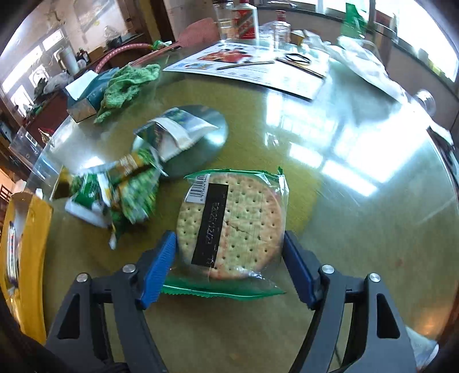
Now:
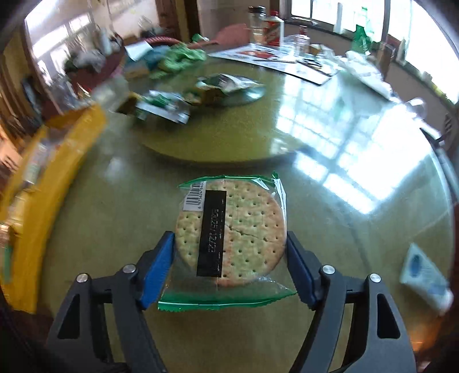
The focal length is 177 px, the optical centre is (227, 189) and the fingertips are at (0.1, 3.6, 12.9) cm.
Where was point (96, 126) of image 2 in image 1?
[43, 220]
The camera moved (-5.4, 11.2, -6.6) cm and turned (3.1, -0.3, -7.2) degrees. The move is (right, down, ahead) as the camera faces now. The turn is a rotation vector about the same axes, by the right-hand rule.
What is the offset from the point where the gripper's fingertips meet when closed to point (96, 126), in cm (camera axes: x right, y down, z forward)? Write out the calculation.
In image 1: (43, 220)
Lens distortion: too large to triangulate
Depth by eye: about 19.3 cm
Right of the camera: about -19.2 cm
Down from the camera: about -9.1 cm
Offset = (right, down, depth) - fingertips = (-19.2, -9.1, 19.3) - (0.1, 3.6, 12.9) = (-19.3, -12.7, 6.4) cm
Is that point where the fingertips would close? no
